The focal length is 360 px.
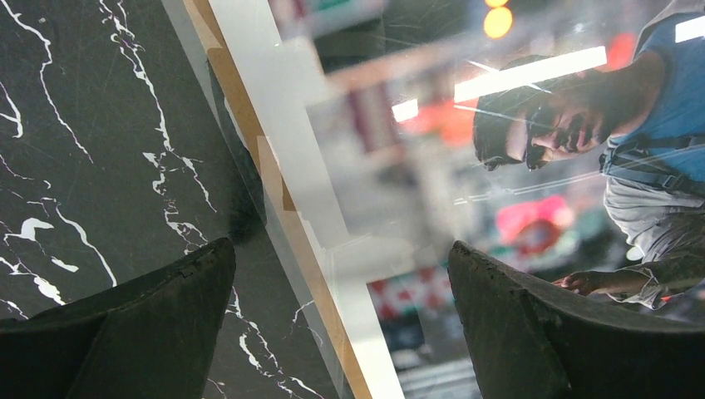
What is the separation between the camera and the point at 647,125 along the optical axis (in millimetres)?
125

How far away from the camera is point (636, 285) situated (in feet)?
0.524

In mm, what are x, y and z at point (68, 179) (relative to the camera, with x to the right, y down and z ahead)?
(-109, -9, 139)

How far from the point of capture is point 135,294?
8.7 cm

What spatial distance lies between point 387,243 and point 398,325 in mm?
48

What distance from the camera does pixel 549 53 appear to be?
0.373 ft

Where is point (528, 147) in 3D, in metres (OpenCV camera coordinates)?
(0.066, -0.020, 0.129)

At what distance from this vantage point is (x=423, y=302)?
166 millimetres

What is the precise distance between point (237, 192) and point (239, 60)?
5.0cm

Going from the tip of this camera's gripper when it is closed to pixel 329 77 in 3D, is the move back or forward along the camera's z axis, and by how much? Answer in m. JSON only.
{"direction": "back", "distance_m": 0.031}

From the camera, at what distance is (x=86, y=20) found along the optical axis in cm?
11.2

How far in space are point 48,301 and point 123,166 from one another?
0.090 metres

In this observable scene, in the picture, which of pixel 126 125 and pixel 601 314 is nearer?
pixel 601 314

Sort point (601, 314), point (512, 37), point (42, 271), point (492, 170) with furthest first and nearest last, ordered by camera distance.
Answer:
point (42, 271) > point (492, 170) > point (512, 37) > point (601, 314)

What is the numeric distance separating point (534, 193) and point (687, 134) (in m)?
0.054

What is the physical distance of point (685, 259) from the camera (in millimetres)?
153

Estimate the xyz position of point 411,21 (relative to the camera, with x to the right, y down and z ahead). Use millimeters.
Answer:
(20, -56, 110)

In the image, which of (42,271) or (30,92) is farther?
(42,271)

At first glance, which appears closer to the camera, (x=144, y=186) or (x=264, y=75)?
(x=264, y=75)

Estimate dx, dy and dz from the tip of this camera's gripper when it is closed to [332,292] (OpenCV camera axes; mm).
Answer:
(-4, 23, 13)

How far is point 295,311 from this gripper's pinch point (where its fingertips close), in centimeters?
4.6

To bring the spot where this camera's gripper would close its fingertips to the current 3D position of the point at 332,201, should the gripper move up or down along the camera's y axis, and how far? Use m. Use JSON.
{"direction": "up", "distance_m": 0.018}

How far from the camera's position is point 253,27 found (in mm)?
112

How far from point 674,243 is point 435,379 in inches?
4.96

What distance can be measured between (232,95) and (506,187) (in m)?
0.106

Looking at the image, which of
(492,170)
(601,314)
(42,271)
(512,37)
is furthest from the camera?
(42,271)

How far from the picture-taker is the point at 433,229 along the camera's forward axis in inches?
5.76
